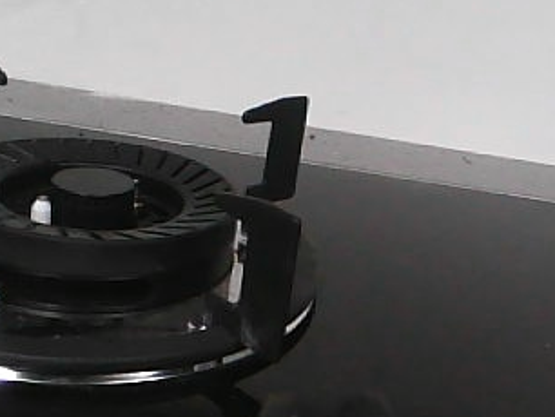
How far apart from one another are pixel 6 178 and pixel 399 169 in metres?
0.273

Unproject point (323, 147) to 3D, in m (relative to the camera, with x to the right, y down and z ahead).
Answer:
(0.029, -0.039, 0.566)

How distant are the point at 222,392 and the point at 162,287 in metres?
0.044

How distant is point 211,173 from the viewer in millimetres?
371

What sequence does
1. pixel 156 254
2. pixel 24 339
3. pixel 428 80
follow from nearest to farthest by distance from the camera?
pixel 24 339, pixel 156 254, pixel 428 80

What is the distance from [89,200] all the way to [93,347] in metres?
0.063

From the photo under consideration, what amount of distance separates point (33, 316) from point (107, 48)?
34.8 centimetres

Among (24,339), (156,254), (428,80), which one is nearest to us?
(24,339)

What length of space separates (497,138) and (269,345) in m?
0.360

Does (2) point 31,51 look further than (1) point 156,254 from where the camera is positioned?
Yes

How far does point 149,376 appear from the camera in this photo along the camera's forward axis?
0.916 feet

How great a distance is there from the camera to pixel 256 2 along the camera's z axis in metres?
0.587

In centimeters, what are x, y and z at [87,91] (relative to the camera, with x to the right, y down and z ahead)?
(-12.7, -7.9, 61.3)

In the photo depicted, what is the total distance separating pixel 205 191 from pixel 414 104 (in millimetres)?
285

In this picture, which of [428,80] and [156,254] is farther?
[428,80]

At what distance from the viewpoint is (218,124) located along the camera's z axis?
22.83 inches

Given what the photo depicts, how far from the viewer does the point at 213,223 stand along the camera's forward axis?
318mm

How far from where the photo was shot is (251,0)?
587 millimetres

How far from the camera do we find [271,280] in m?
0.284

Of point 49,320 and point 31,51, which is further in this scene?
point 31,51

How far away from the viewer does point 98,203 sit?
1.059 feet

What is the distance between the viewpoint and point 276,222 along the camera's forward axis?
0.900 ft

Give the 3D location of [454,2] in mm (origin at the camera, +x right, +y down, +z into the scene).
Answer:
(115, -134, 575)
